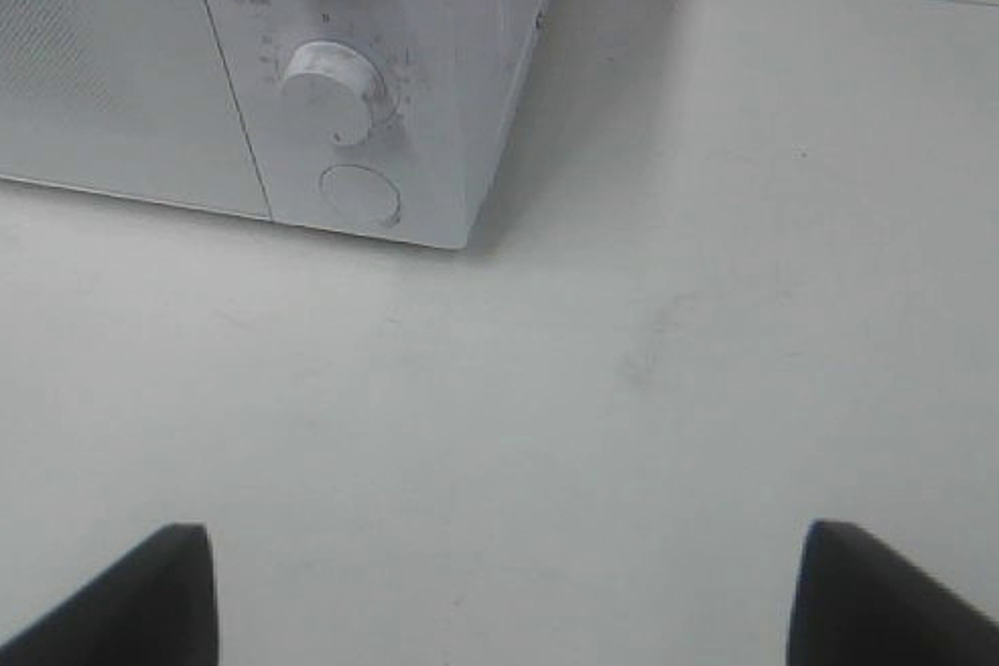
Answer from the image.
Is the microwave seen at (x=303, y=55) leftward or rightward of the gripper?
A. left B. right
A

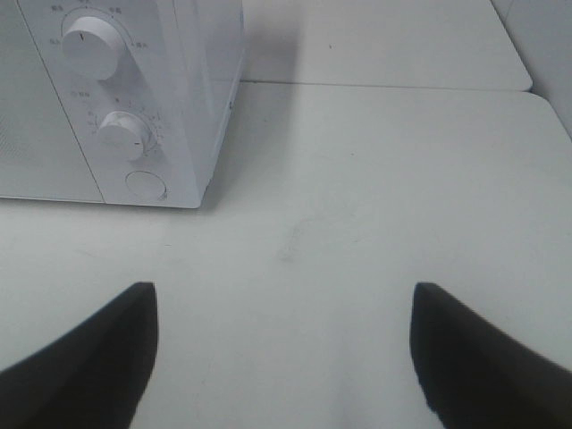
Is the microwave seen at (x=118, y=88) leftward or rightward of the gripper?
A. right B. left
B

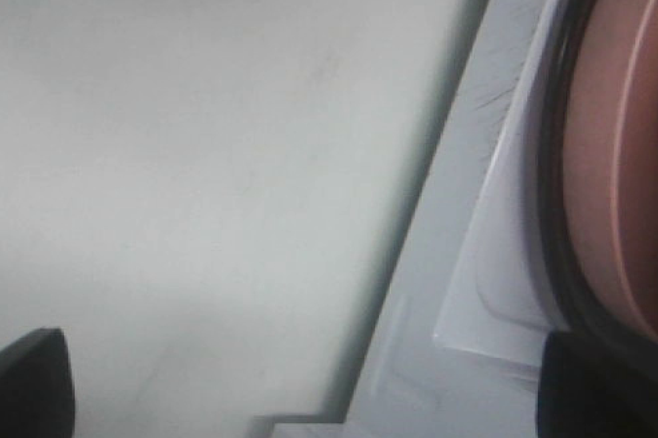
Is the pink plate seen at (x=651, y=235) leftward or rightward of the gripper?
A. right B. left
A

